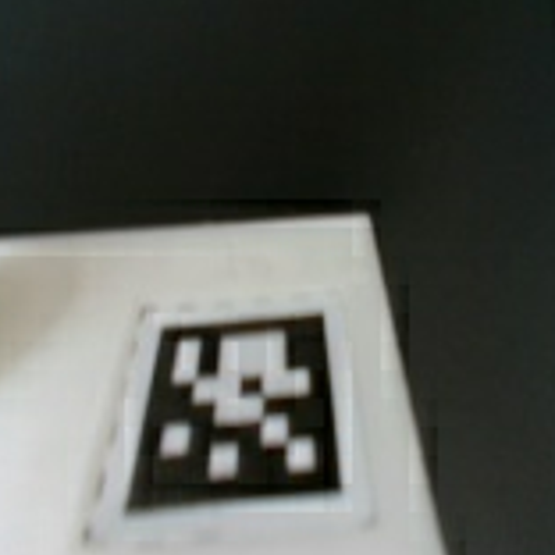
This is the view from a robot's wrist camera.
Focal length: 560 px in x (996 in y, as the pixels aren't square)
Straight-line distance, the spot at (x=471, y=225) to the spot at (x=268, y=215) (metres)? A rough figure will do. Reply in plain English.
That's roughly 0.04 metres.

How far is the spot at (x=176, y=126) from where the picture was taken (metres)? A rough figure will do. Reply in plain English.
Approximately 0.11 metres.

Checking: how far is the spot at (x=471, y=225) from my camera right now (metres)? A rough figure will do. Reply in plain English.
Estimated at 0.11 metres.

